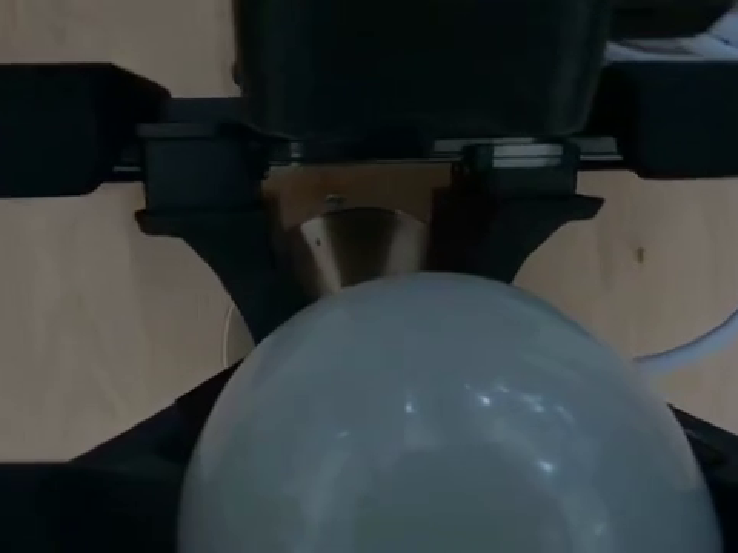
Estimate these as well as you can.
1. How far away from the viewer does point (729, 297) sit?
Looks like 7.7 in.
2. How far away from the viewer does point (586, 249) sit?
Looks like 7.5 in.
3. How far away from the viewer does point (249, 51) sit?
Looks like 2.3 in.
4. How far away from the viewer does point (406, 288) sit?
Looks like 2.6 in.
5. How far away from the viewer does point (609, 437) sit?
Looks like 2.2 in.
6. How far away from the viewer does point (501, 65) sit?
Looks like 2.2 in.
